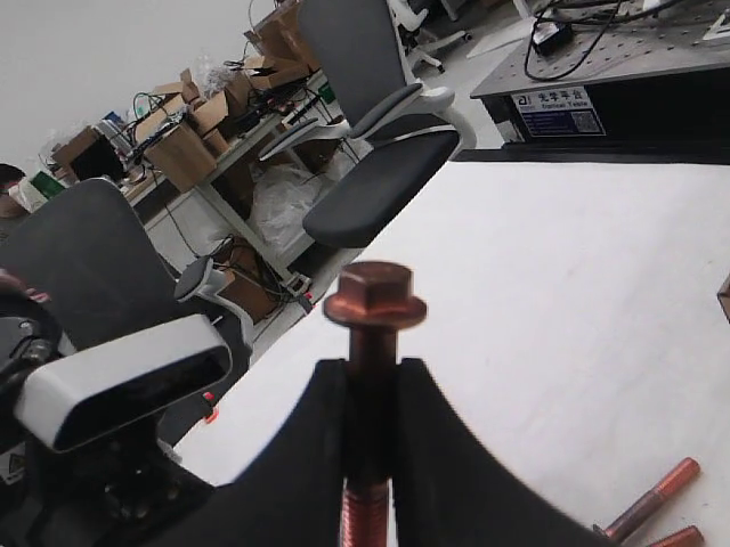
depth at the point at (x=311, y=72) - 2.220 m
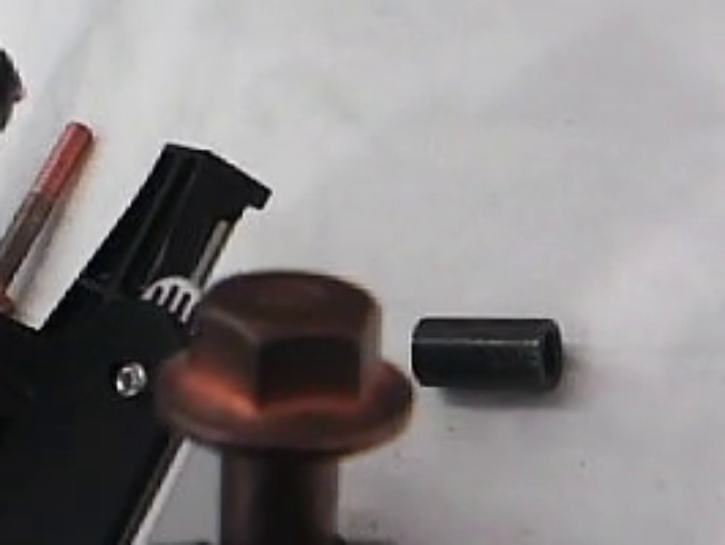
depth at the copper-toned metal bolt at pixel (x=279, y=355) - 0.089 m
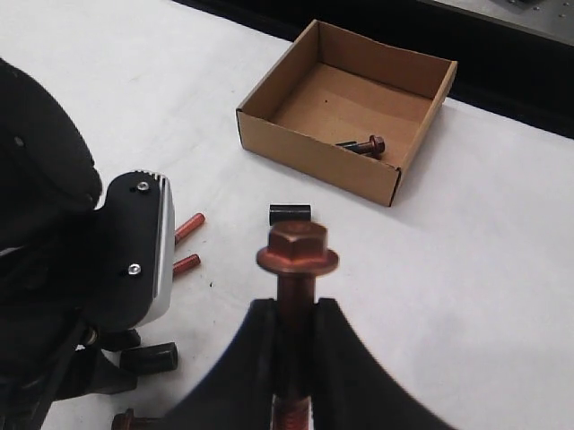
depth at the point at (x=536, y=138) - 0.412 m
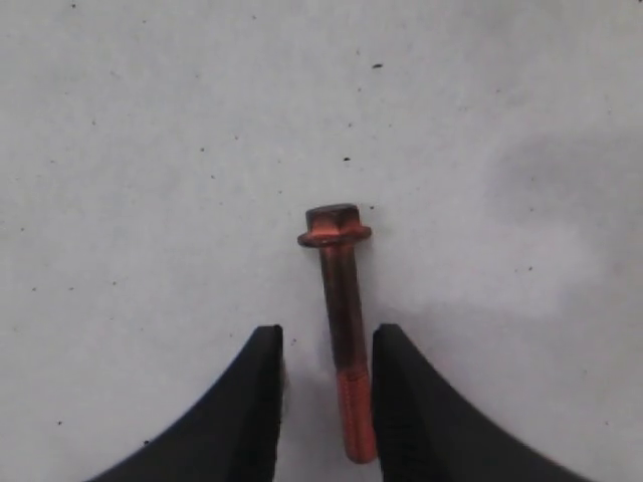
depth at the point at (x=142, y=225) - 0.148 m
